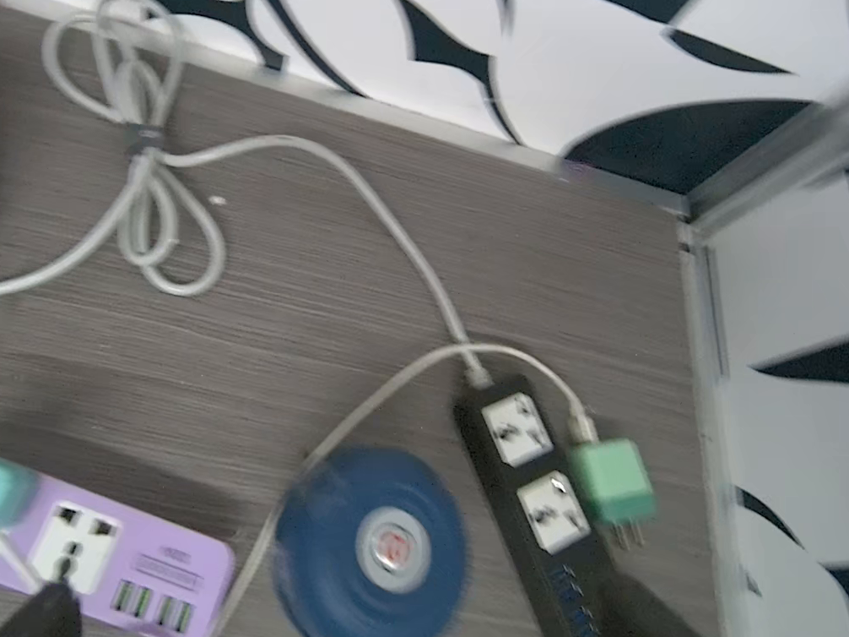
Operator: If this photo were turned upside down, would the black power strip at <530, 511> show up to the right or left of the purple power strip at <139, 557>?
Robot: left
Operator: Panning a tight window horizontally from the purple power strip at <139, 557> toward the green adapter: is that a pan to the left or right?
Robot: right
